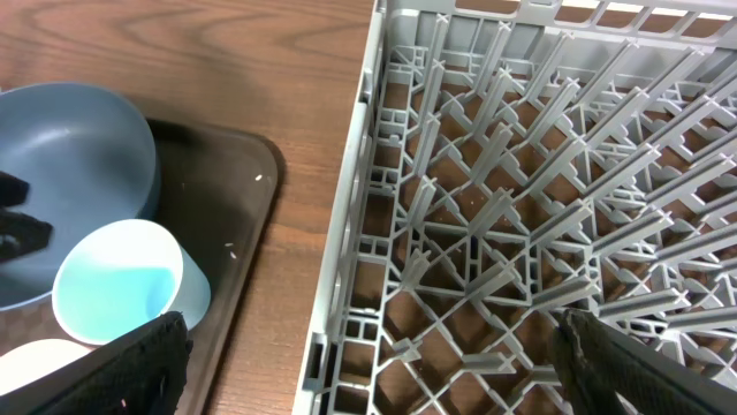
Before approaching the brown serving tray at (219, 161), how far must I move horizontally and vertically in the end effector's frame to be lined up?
left: 142 mm, then down: 40 mm

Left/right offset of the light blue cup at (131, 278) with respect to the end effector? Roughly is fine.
left: 169 mm

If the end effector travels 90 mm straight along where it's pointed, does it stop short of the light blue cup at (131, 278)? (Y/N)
Y

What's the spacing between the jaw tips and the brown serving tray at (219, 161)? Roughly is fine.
309 mm

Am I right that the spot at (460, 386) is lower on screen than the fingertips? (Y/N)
Y

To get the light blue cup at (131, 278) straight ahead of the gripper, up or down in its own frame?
down

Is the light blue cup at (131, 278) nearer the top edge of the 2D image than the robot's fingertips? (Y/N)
Y

